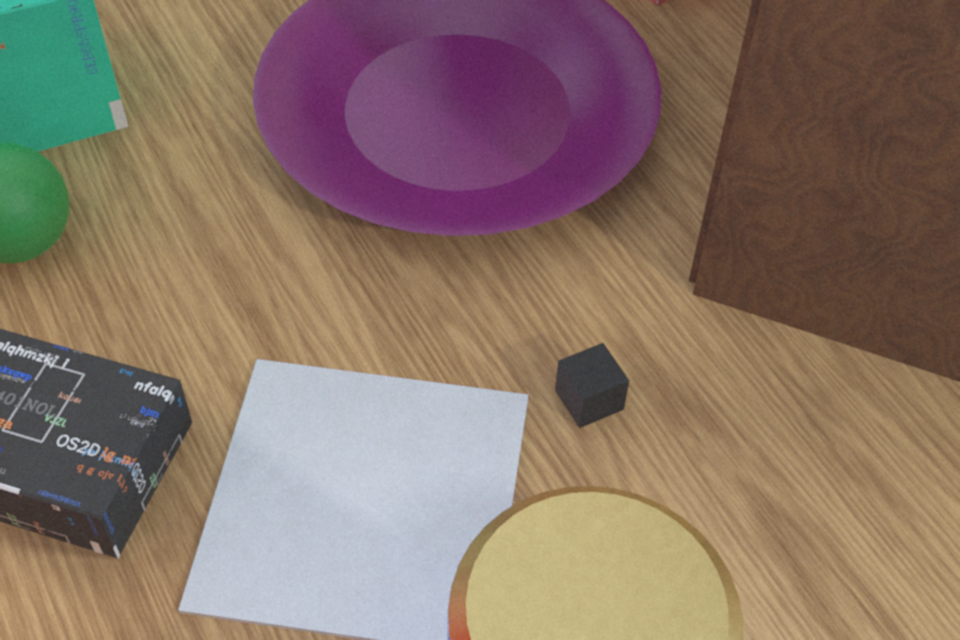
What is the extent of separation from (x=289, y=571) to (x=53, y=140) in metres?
0.23

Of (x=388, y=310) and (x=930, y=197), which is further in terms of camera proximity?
(x=388, y=310)

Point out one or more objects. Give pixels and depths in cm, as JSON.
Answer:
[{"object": "tile", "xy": [352, 501], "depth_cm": 43.8}, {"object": "plate", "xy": [457, 108], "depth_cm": 55.3}]

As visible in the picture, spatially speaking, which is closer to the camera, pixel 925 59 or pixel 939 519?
pixel 925 59

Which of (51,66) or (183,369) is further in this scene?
(51,66)

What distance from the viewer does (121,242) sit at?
509 mm

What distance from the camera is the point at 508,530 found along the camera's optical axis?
29.7 cm

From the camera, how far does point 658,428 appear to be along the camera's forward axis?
1.510 ft

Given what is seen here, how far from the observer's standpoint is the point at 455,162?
53.3 cm

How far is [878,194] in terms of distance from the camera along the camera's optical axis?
1.393ft

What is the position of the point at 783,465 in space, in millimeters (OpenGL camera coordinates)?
(106, -51, -452)

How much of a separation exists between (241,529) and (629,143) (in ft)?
0.72

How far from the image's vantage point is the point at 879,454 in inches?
17.92

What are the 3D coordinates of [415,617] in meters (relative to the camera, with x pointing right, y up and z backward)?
(-0.021, -0.095, -0.412)

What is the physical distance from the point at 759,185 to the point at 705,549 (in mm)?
182

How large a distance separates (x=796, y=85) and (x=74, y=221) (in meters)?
0.28

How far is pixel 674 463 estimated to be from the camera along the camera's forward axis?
45.2 centimetres

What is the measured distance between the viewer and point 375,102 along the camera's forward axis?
1.819 feet
